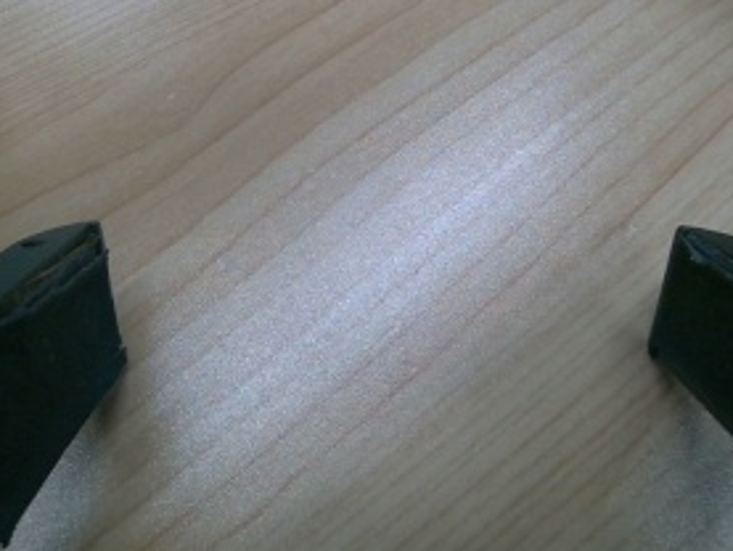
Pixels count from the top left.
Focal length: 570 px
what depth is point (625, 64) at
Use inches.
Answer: About 4.8 in
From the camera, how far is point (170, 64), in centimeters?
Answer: About 11.7 cm
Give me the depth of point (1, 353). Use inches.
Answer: About 2.3 in
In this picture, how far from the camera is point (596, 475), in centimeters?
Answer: About 9.1 cm
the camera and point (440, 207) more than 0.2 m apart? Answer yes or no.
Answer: No
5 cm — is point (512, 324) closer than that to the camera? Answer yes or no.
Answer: No
